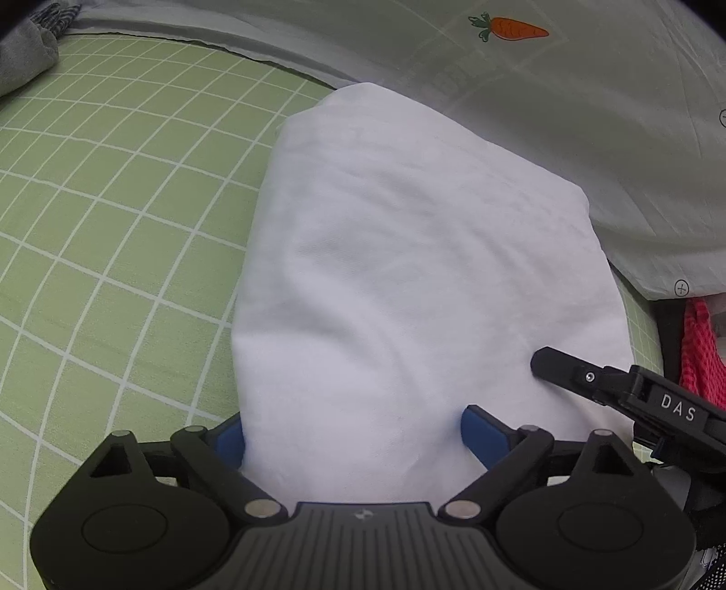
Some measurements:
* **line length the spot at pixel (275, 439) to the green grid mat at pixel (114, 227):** 0.152 meters
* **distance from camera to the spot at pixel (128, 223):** 0.152 meters
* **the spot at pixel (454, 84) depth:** 0.280 meters
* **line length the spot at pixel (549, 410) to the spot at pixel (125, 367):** 0.211 meters
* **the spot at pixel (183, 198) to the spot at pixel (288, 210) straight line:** 0.098 meters
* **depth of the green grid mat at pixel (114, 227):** 0.147 meters
